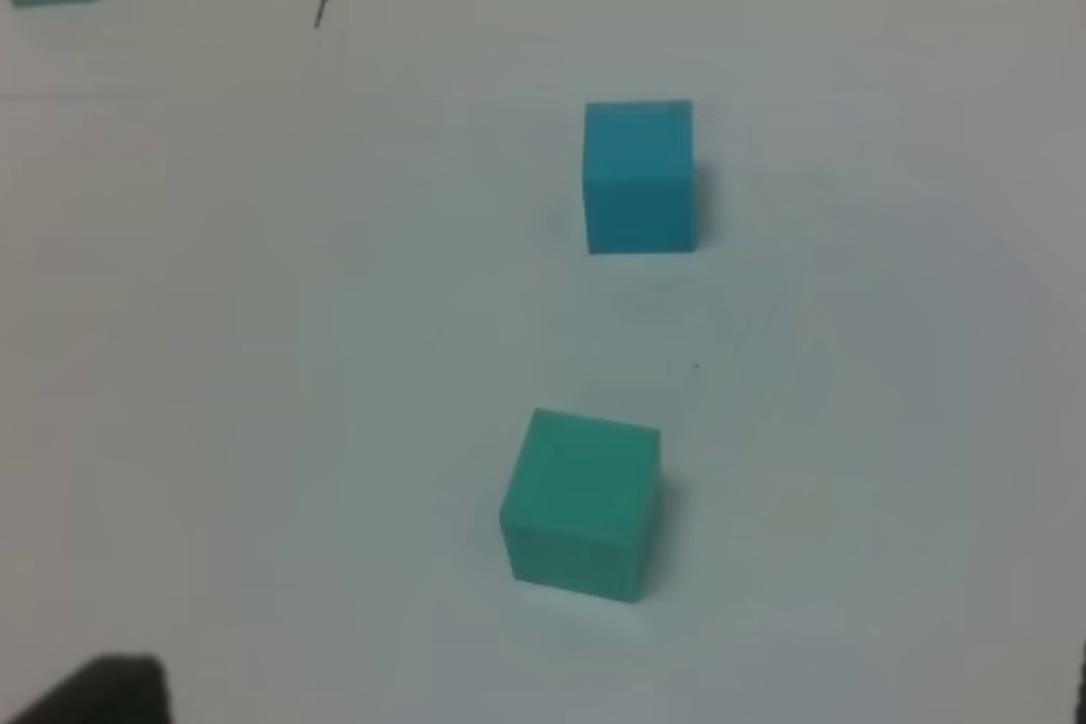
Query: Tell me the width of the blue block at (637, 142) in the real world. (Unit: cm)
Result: 3.8 centimetres
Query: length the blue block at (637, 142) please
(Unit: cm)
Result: 5.4 centimetres
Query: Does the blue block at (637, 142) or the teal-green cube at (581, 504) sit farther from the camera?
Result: The blue block
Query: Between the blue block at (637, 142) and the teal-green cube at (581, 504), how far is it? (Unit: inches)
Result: 6.2 inches
